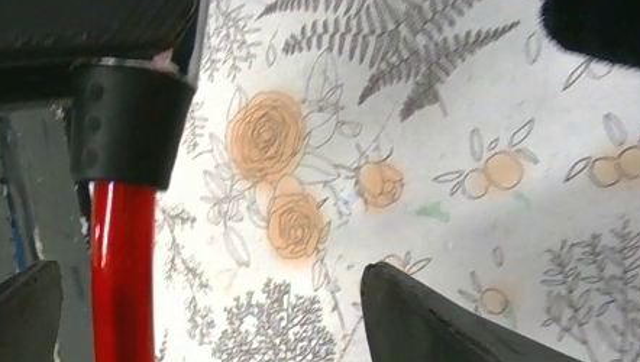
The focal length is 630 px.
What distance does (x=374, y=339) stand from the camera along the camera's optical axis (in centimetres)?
14.5

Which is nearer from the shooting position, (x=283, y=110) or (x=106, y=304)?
(x=106, y=304)

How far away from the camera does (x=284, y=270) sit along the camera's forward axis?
0.841 feet

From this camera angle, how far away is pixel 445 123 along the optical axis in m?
0.231

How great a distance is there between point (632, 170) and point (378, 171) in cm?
8.0

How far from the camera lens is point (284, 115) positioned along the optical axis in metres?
0.266

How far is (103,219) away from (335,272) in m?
0.142

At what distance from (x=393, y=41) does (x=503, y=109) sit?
0.050m

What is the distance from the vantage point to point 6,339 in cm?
10.3

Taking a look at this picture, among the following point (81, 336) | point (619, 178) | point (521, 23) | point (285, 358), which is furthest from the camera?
point (81, 336)

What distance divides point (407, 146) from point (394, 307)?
0.117 meters

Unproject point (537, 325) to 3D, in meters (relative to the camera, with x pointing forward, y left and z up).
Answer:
(0.208, -0.067, -0.045)

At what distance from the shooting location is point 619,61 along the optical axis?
178 millimetres

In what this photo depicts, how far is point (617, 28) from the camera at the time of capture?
0.571 ft

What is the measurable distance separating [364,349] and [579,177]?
3.67 inches

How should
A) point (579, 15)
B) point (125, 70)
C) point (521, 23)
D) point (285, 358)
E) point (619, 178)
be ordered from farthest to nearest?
point (285, 358) → point (521, 23) → point (619, 178) → point (579, 15) → point (125, 70)

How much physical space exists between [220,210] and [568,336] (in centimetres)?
14.4

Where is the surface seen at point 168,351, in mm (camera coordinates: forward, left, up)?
(282, 71, -79)

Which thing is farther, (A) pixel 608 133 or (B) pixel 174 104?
(A) pixel 608 133

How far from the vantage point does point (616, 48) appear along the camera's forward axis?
6.93 inches

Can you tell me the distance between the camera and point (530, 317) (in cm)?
20.9

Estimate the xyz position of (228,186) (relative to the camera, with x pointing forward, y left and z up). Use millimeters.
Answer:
(277, 42, -2)

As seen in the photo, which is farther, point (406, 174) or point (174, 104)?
point (406, 174)
